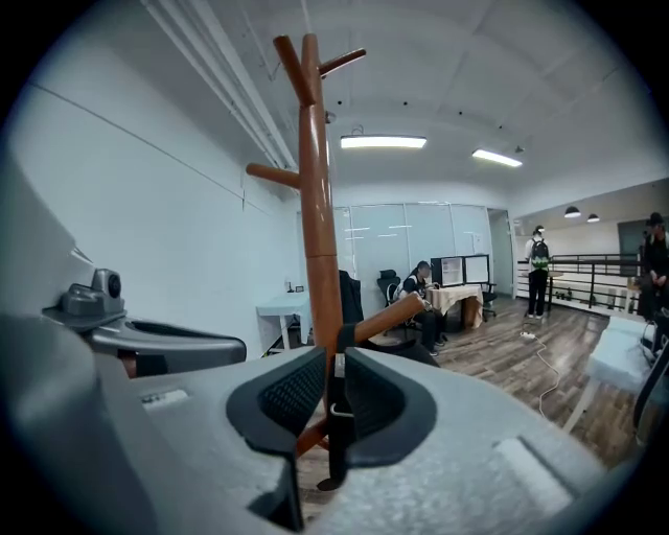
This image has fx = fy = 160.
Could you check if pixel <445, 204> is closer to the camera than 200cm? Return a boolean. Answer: false
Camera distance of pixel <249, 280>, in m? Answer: 1.80
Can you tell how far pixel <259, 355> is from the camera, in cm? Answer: 178
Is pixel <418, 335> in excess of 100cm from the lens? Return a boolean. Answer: true
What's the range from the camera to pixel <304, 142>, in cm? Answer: 14
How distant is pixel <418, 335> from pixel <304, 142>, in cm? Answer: 278
